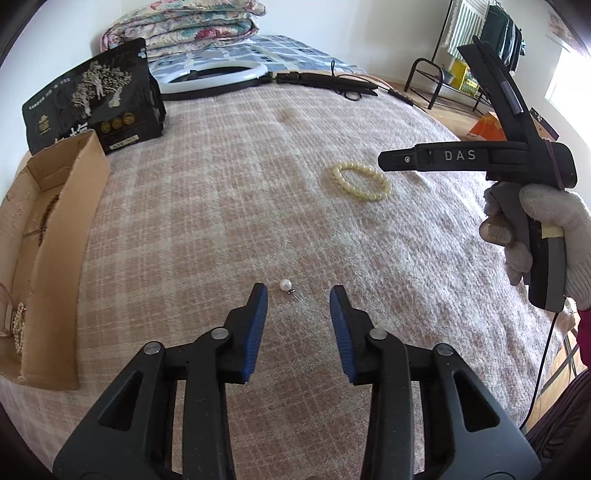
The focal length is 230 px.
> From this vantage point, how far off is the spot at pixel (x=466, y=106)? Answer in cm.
Looks like 184.2 centimeters.
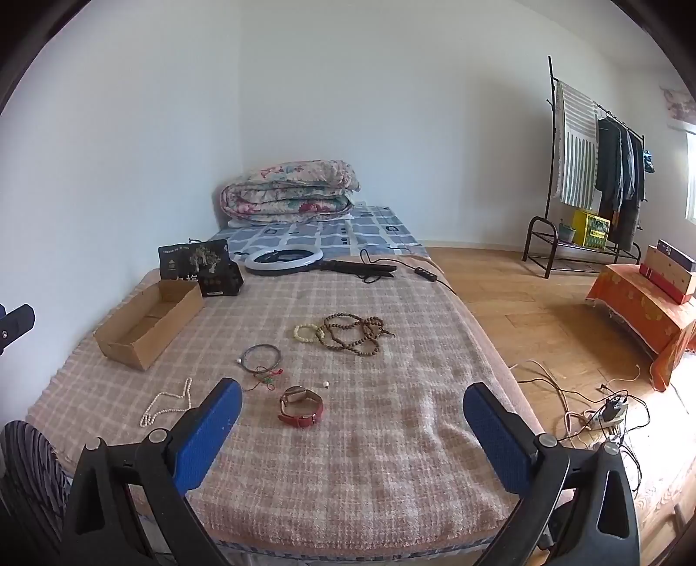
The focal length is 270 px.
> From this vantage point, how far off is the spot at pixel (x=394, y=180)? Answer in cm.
Looks like 172.4 centimeters.
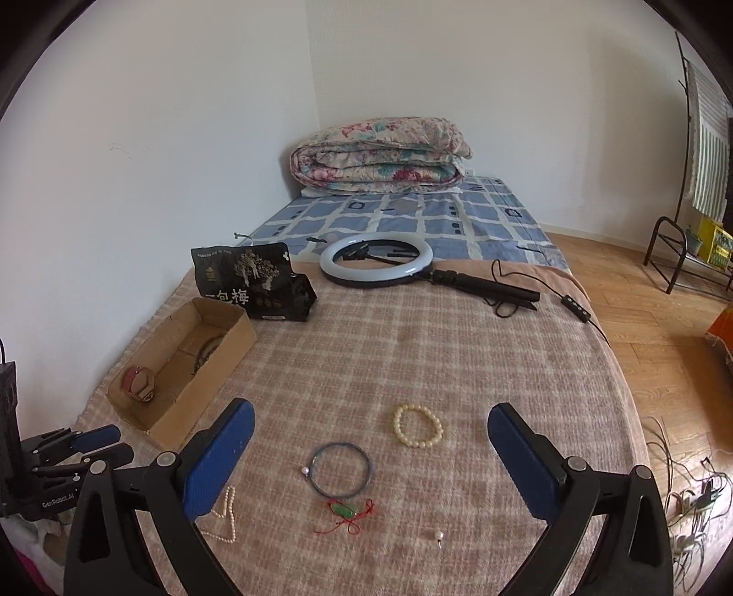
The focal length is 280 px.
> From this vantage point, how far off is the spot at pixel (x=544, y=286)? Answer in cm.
Looks like 50.2 centimeters.
